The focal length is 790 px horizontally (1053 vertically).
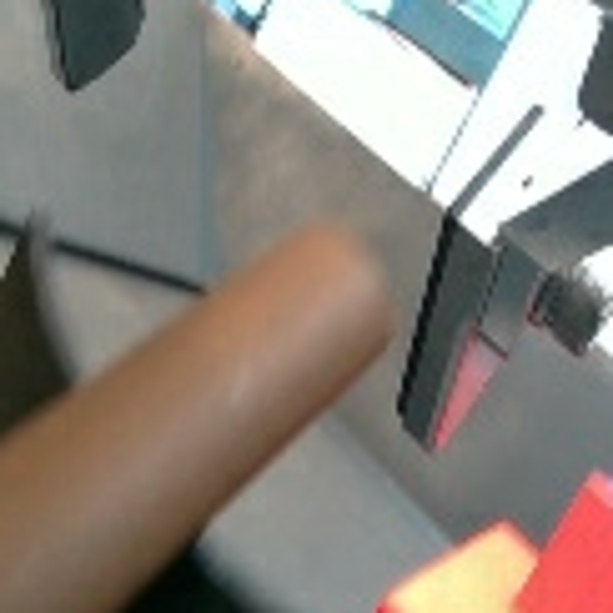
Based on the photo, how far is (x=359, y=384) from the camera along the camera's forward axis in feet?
1.95

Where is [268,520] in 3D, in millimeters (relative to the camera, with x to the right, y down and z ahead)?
(-19, 77, 374)

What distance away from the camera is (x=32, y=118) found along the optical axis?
0.45 metres

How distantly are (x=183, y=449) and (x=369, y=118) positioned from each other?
6.687 ft

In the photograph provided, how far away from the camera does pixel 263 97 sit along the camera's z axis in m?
0.67

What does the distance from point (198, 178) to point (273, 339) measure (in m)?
0.48

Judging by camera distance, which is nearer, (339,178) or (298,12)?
(339,178)

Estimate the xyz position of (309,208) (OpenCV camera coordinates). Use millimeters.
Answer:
(0, -58, 635)

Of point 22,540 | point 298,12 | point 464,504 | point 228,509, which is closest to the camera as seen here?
point 22,540

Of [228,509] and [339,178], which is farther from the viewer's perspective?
[339,178]

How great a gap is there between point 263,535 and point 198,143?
34.5 centimetres

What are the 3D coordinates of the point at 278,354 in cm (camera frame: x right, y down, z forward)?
(-0.6, 0.8, 16.9)

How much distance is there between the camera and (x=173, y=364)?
0.16 meters

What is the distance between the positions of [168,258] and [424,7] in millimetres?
2515

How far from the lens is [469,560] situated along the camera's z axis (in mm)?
338

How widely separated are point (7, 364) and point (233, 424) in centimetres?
6.5

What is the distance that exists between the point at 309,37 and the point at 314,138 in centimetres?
174.5

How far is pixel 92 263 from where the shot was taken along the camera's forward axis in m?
0.48

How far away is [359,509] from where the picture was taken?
47.7 centimetres

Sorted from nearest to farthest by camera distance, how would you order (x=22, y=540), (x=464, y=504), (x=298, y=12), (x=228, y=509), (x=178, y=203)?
1. (x=22, y=540)
2. (x=228, y=509)
3. (x=464, y=504)
4. (x=178, y=203)
5. (x=298, y=12)

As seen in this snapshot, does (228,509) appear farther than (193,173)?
No

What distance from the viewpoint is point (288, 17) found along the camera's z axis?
7.849 feet

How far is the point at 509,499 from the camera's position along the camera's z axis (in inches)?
21.78
